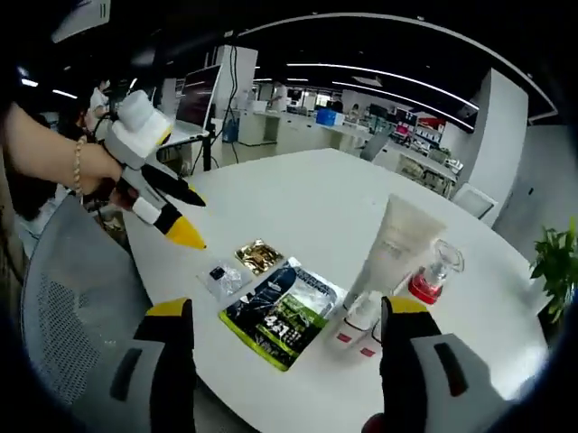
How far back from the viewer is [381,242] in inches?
6.36

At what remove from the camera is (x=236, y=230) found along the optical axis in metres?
0.373

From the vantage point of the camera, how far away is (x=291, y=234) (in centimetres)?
38.6

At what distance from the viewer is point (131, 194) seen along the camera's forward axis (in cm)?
16.3

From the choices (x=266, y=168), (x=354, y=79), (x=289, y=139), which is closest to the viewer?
(x=266, y=168)

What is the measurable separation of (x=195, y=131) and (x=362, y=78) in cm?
537.1

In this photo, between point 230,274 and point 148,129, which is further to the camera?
point 230,274

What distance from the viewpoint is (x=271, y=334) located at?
205mm

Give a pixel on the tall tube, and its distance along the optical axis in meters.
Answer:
[394,245], 0.154 meters

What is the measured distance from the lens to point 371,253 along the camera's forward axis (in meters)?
0.174

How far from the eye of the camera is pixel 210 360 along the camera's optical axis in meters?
0.162

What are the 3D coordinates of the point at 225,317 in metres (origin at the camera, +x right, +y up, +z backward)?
(-0.081, -0.133, -0.216)

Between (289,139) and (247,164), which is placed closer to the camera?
(247,164)

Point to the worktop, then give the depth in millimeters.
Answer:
[298,198], 515 millimeters

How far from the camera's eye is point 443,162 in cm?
275.9

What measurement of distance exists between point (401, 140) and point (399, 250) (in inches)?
190.74

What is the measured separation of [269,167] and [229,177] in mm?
176

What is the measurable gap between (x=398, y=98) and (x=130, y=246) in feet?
20.059

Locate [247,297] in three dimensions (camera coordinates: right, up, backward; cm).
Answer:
(-5.5, -11.4, -24.8)
